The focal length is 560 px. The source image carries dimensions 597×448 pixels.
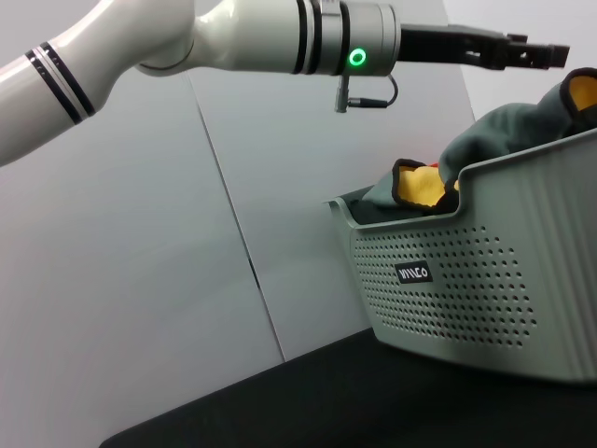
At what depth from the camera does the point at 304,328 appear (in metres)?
0.774

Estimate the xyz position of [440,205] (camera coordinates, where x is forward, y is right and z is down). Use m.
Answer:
(0.522, 0.126, -0.019)

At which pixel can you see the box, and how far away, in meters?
(466, 279), 0.511 meters

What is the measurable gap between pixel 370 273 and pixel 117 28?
401 mm

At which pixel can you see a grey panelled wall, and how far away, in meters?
[233,233], 0.744 meters

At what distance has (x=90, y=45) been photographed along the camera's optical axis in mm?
338

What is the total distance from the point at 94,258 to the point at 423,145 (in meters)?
0.481

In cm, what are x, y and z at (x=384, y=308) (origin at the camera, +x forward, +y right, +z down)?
(65.1, 9.2, 9.5)

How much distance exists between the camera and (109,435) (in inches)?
27.43

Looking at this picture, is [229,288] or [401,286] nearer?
[401,286]

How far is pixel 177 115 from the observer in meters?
0.723

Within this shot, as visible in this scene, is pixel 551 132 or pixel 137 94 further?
pixel 137 94

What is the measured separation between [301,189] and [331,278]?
0.130 metres

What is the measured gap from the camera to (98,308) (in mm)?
694

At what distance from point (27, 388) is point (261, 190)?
36.9 cm

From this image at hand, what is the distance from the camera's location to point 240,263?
74.7cm

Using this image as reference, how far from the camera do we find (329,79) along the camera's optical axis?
0.786m

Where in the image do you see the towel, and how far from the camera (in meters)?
(420, 187), 0.638 meters

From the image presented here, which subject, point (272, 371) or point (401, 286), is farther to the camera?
point (272, 371)

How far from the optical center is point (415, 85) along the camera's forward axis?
0.832 meters
